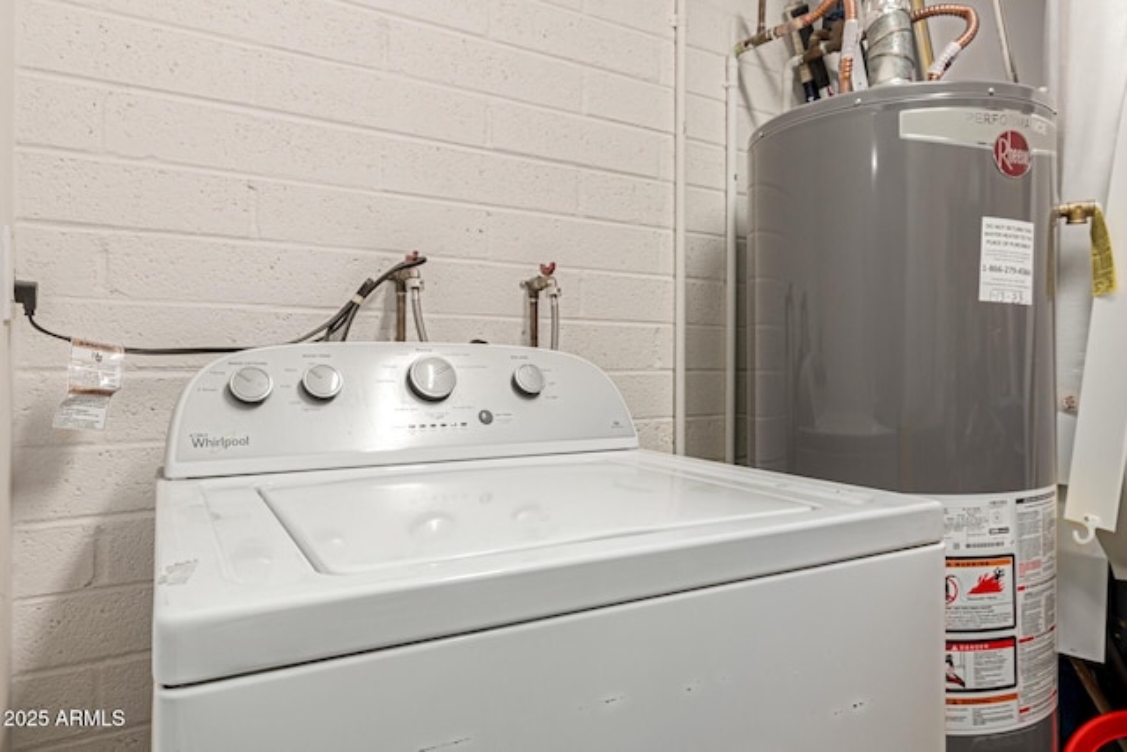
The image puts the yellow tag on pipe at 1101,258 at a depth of 5.1 ft.
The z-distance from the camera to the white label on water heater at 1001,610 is 4.5 ft.
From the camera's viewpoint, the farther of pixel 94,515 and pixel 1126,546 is pixel 1126,546.
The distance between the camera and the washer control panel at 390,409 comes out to 4.3 ft.
